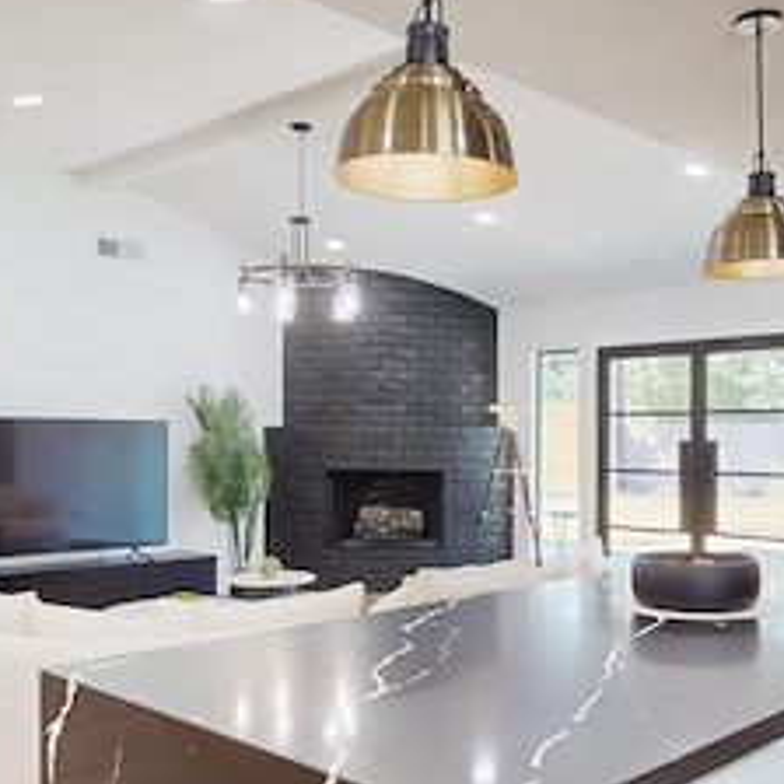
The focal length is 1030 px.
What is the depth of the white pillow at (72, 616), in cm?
342.2
